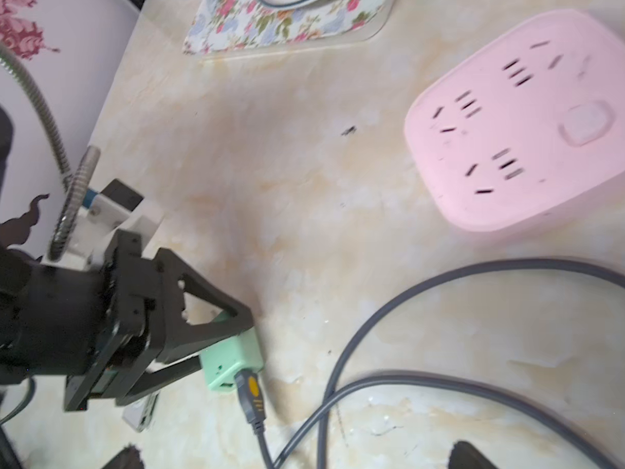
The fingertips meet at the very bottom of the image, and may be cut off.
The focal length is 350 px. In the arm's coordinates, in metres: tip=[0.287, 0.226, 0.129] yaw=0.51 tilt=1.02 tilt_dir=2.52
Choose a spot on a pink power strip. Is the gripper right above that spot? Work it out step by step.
Pink power strip: at (543, 127)
Spot straight below the gripper: (423, 451)
Gap right in the picture ≈ 0.084 m
Gap up in the picture ≈ 0.130 m
Picture right, in the arm's axes = (cos(yaw), sin(yaw)) = (cos(0.51), sin(0.51)) = (0.873, 0.488)
Picture up, in the arm's axes = (-sin(yaw), cos(yaw)) = (-0.488, 0.873)
Move = gap right × picture right + gap up × picture up = 0.084 × (0.873, 0.488) + 0.130 × (-0.488, 0.873) = (0.010, 0.154) m
Goal = tip + move = (0.287, 0.226) + (0.010, 0.154) = (0.297, 0.380) m
Distance to move = √(0.010² + 0.154²) = 0.154 m
Lined up (within 0.02 m)? 0.154 ≥ 0.02, so no
